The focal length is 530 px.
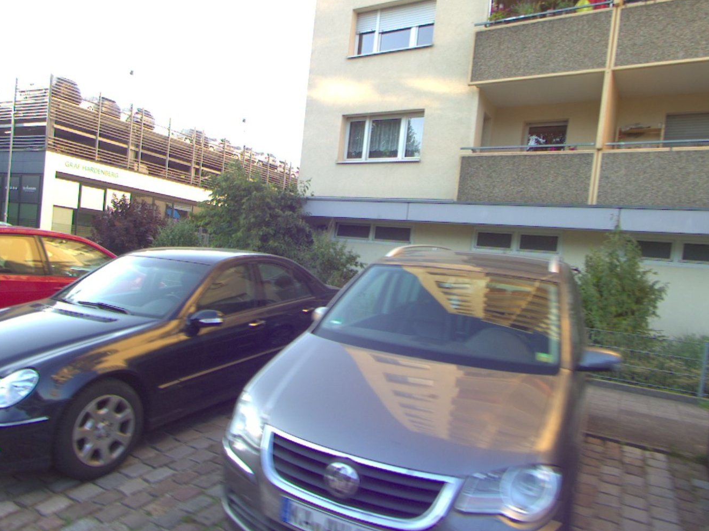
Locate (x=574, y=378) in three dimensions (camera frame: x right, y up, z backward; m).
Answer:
(1.13, -0.57, -2.80)

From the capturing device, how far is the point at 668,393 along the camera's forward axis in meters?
7.01

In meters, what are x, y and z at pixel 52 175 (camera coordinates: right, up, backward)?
(-16.68, 4.78, -28.44)

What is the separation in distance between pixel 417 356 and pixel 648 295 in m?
7.87

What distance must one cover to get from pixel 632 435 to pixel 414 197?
29.4 feet

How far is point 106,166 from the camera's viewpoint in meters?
31.2

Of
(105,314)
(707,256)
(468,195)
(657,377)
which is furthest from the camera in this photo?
(468,195)

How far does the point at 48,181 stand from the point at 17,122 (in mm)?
8366

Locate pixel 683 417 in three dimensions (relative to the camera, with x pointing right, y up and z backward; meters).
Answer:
(3.69, -1.66, -6.18)

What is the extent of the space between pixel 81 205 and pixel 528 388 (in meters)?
32.5

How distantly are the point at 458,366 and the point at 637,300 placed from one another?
7581mm

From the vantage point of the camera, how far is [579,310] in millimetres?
3794

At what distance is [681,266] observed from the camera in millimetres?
10736

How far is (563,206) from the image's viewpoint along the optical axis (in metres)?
11.1

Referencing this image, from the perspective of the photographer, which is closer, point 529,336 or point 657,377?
point 529,336

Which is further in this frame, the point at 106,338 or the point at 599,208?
the point at 599,208

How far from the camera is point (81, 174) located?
2991 centimetres

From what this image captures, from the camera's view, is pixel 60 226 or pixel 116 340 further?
pixel 60 226

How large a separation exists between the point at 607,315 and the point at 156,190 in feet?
104

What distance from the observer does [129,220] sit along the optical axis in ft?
47.9

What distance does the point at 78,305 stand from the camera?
4158 millimetres

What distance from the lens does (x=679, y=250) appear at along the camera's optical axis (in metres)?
10.8

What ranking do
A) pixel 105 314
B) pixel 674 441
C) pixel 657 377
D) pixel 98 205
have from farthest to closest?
1. pixel 98 205
2. pixel 657 377
3. pixel 674 441
4. pixel 105 314
